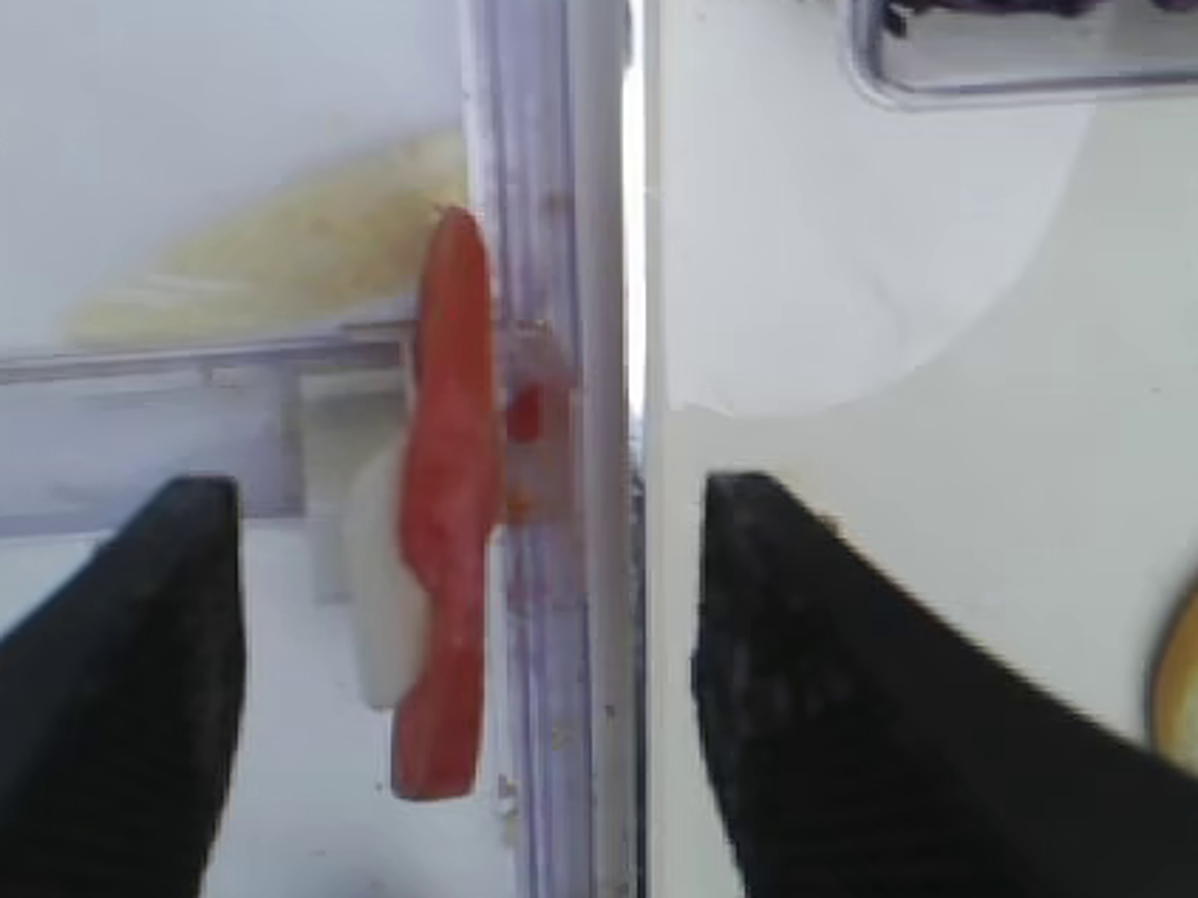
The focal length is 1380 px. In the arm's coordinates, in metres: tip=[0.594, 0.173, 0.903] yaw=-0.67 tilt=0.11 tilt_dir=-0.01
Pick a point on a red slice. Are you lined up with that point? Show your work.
Red slice: at (451, 488)
Where the gripper would land: (407, 240)
Error right in the image ≈ 0.004 m
Error up in the image ≈ -0.028 m
Image right, in the arm's axes = (cos(yaw), sin(yaw)) = (cos(-0.67), sin(-0.67)) = (0.784, -0.621)
Image up, in the arm's axes = (-sin(yaw), cos(yaw)) = (0.621, 0.784)
Move = error right × image right + error up × image up = 0.004 × (0.784, -0.621) + (-0.028) × (0.621, 0.784) = (-0.014, -0.024) m
Goal = tip + move = (0.594, 0.173) + (-0.014, -0.024) = (0.580, 0.149) m
Length of the move = √((-0.014)² + (-0.024)²) = 0.028 m
Lined up (within 0.02 m)? 0.028 ≥ 0.02, so no
